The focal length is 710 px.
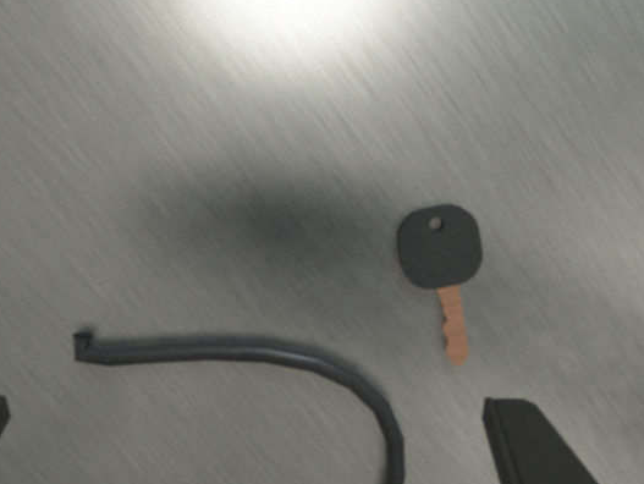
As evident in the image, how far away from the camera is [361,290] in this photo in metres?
0.203

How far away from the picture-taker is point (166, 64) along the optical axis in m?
0.187

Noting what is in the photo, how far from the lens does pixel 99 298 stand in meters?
0.200

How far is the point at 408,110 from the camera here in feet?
0.634

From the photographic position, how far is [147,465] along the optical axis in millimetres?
211

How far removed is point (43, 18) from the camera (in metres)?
0.183

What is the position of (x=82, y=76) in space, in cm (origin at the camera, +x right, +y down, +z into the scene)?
(-6.3, -4.4, 18.7)

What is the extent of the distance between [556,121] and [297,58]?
0.073m

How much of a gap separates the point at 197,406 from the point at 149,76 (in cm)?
9.5

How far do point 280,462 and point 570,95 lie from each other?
5.29 inches

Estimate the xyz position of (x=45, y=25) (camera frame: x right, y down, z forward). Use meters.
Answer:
(-0.072, -0.056, 0.183)

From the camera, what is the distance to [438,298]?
0.673 feet

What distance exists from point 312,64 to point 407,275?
0.208 feet

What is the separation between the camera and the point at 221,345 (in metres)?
0.200
